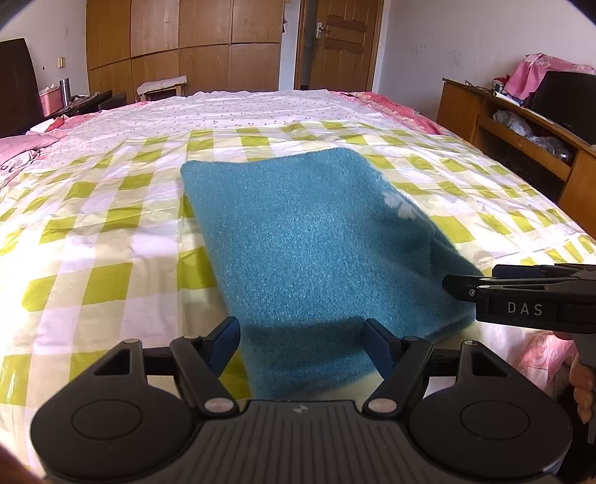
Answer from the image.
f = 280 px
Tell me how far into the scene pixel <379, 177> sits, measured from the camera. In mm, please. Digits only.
294
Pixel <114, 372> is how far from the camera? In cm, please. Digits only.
7.1
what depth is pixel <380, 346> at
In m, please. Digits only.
0.113
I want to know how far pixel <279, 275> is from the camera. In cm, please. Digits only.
17.9
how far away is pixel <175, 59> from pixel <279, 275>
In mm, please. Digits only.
2363
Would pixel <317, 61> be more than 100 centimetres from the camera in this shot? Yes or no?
Yes
